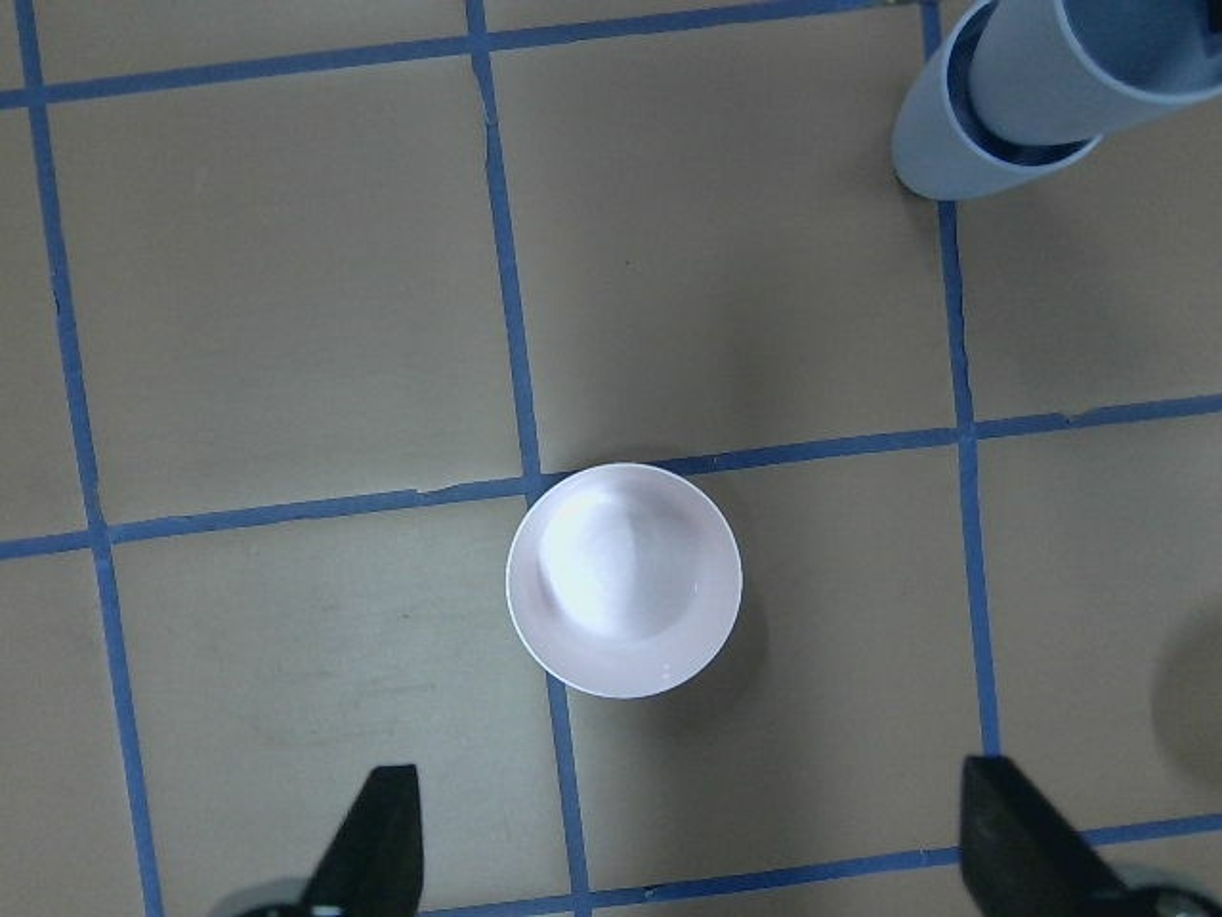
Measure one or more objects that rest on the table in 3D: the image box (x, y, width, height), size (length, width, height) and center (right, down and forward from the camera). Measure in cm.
white plate: [506, 464, 237, 233], [11.9, 11.6, 3.9], [0.6, 6.3, 47.3] cm

